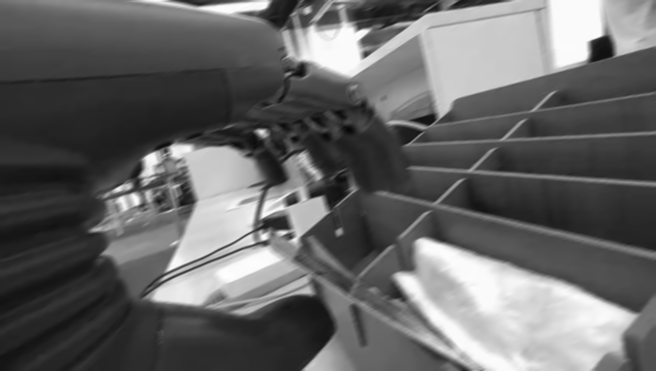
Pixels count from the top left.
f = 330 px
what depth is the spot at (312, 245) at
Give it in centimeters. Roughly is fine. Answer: 23 centimeters
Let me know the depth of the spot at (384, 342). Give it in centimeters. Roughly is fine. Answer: 14 centimeters
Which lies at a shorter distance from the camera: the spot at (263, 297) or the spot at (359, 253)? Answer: the spot at (359, 253)
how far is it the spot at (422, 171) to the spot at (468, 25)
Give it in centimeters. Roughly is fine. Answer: 30 centimeters
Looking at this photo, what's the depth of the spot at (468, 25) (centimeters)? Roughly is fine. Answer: 41 centimeters
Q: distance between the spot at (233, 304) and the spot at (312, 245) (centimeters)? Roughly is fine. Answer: 13 centimeters
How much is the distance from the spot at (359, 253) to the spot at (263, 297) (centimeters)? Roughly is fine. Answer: 12 centimeters
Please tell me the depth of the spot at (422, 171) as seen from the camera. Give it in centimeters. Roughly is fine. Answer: 20 centimeters
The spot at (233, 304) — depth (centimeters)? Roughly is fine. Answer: 31 centimeters
